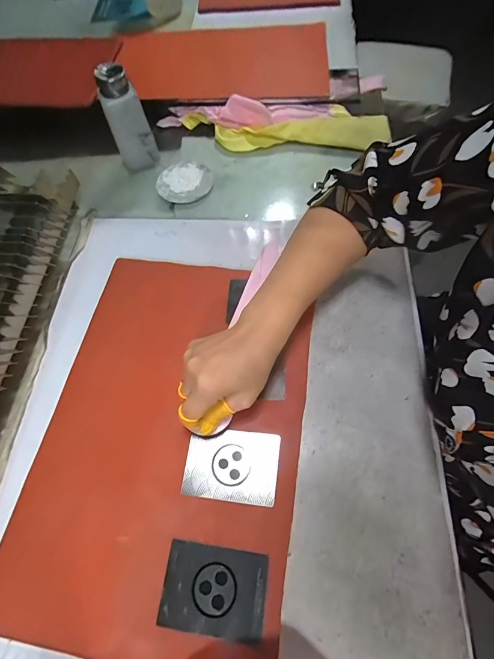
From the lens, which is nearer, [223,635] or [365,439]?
[223,635]

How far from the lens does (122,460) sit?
1.154 feet

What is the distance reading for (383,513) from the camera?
1.019 feet

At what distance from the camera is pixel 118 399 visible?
37.9 centimetres

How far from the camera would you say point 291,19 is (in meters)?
0.680

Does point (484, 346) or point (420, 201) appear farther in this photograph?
point (420, 201)

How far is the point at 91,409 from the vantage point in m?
0.372

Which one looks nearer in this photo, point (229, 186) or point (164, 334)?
point (164, 334)

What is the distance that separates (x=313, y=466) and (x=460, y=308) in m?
0.194

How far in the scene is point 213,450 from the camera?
1.103 ft

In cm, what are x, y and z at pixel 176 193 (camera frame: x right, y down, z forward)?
(-10.7, -20.5, 51.1)

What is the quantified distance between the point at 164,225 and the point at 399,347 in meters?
0.347

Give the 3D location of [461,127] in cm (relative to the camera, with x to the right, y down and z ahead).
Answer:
(15.7, -14.8, 24.8)

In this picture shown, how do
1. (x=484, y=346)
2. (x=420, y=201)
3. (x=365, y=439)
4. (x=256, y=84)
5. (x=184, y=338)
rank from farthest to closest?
(x=256, y=84) → (x=184, y=338) → (x=365, y=439) → (x=420, y=201) → (x=484, y=346)

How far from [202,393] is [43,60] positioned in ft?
2.809

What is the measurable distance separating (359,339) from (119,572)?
0.328m

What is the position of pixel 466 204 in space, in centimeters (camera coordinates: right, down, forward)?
(15.3, -8.7, 23.5)

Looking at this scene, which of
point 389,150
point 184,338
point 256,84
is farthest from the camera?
point 256,84

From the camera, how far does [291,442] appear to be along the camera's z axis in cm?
33.3

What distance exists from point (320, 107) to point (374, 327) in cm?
39.3

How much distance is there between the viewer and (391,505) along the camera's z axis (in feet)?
1.024

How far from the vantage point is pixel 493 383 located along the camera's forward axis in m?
0.220

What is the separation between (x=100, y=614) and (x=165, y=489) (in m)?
0.107
